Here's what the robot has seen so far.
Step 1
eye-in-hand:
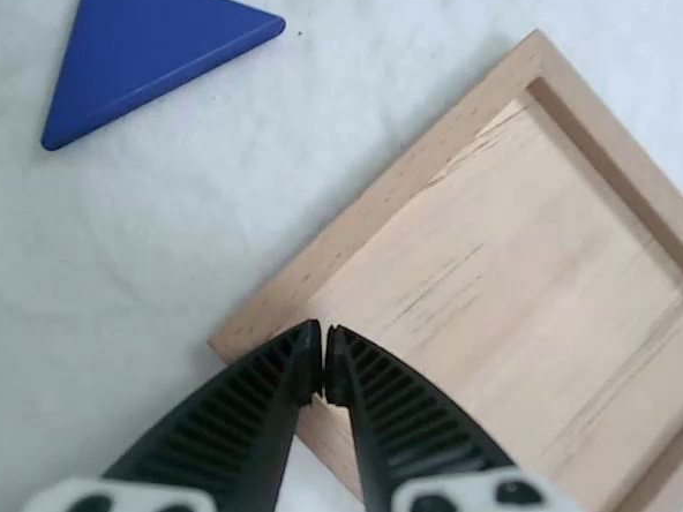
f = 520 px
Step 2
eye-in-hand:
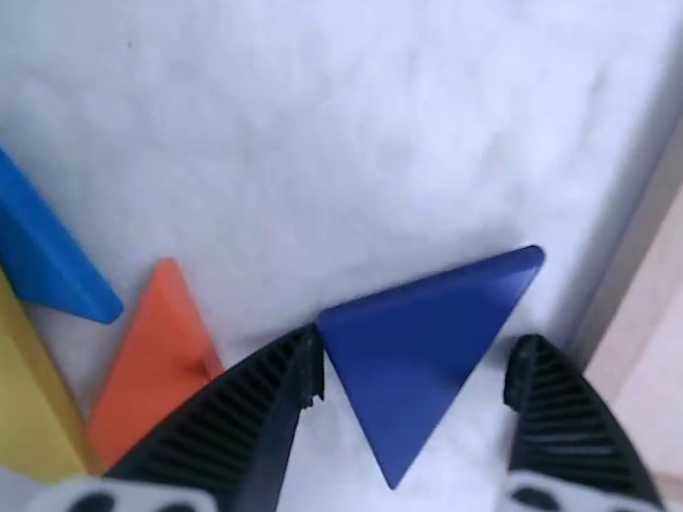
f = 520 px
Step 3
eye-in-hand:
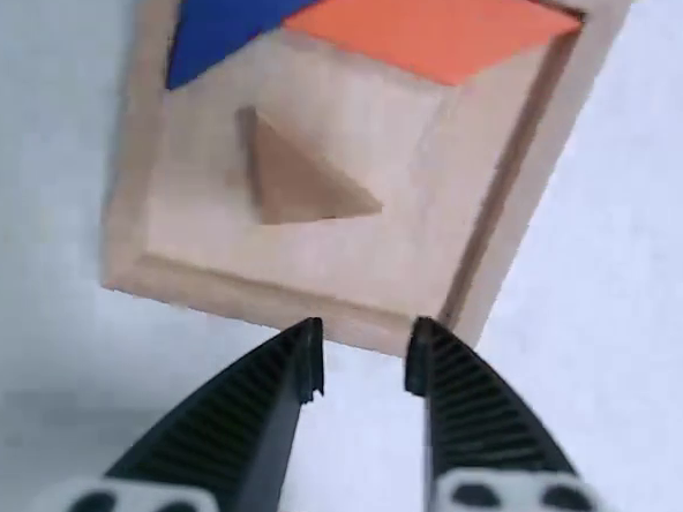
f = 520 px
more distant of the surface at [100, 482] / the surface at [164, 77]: The surface at [164, 77]
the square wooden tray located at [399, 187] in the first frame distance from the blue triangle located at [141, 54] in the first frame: 7.1 centimeters
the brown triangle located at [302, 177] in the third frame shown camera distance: 15.6 centimeters
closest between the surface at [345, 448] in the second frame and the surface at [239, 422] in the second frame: The surface at [239, 422] in the second frame
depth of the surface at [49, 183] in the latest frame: 15.9 centimeters
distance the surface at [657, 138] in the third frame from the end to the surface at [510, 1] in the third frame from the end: 5.8 centimeters
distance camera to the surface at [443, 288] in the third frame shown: 16.8 centimeters
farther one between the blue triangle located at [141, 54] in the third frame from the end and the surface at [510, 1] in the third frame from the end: The surface at [510, 1] in the third frame from the end
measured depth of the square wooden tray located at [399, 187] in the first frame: 13.6 centimeters
